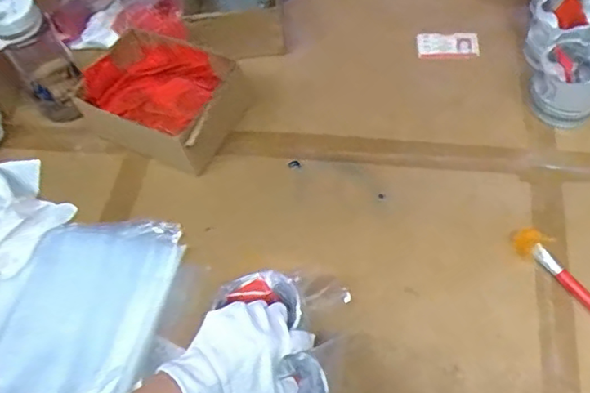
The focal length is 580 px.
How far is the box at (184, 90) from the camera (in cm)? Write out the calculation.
Opposite edges: (87, 66), (234, 126)
Actual span ≈ 22.3 cm
Span in pixels = √((234 − 87)² + (126 − 66)²) = 159 px
Depth = focal length × actual span ÷ span in pixels = 580 × 22.3 ÷ 159 = 81.3 cm
